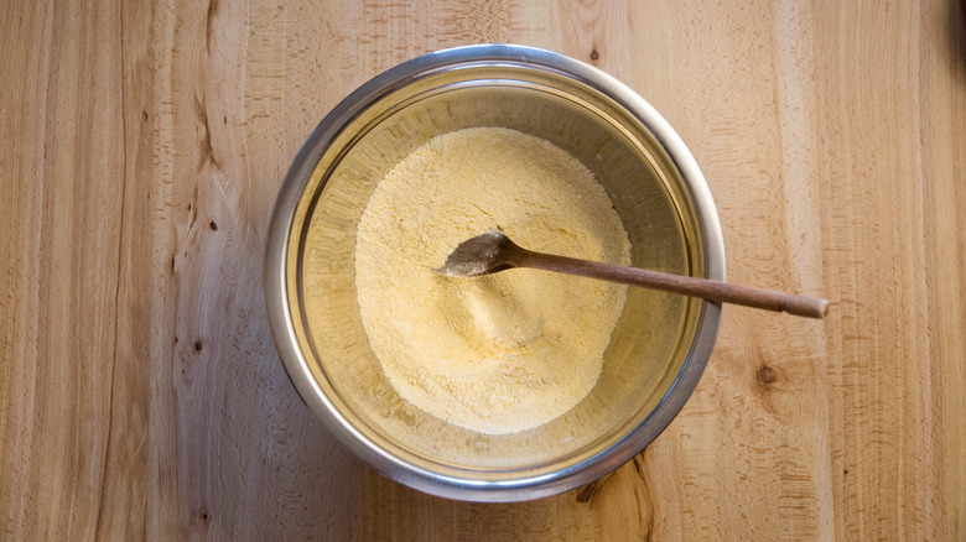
- Using depth, how far is the mixing bowl located at (644,323) from the spot at (944,425) in m?
- 0.257 m
- In this image, is the mixing bowl located at (644,323) over 0.8 m away from the camera?
- no
- what is distance of the spot at (882,444) to the camera
[m]
- 0.506 m
